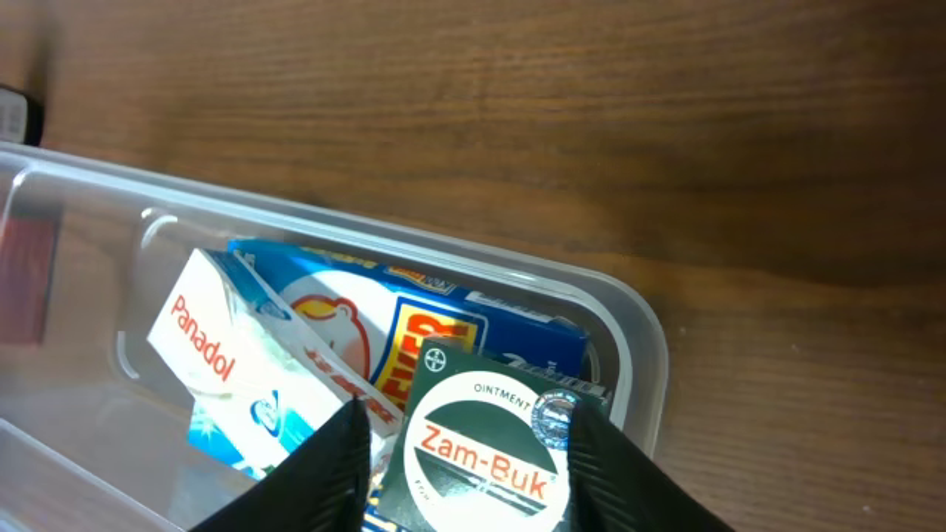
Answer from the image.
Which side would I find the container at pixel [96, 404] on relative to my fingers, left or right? left
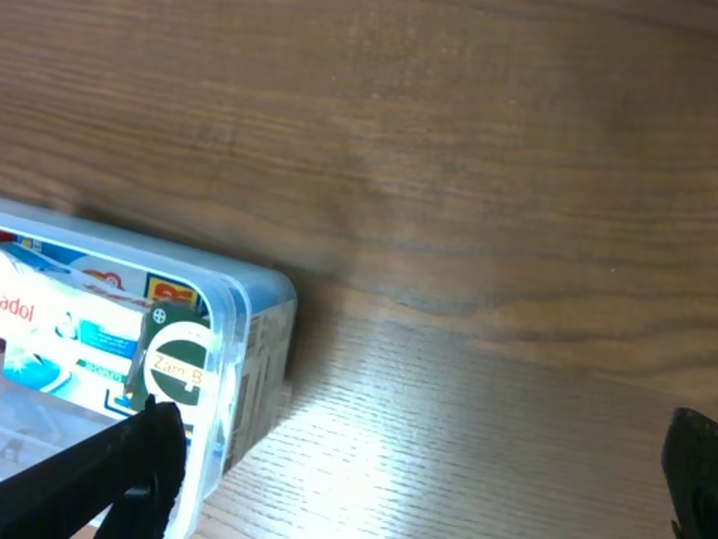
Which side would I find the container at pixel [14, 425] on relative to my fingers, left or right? left
